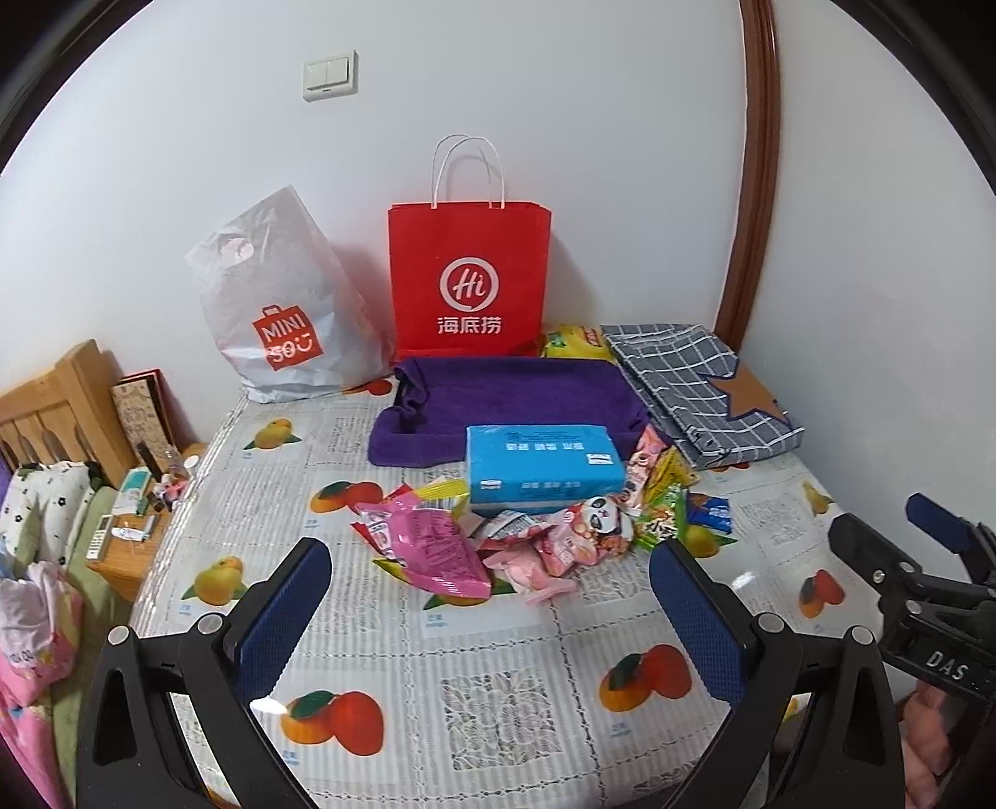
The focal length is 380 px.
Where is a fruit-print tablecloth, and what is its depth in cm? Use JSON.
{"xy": [498, 697], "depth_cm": 23.3}
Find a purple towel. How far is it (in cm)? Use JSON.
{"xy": [511, 399], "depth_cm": 55.9}
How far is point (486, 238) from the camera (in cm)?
48.5
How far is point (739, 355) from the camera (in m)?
0.726
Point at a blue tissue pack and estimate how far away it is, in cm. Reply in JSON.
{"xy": [542, 461], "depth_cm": 36.6}
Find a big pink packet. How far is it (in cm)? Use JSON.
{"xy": [430, 548], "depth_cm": 28.9}
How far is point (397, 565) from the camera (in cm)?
31.5
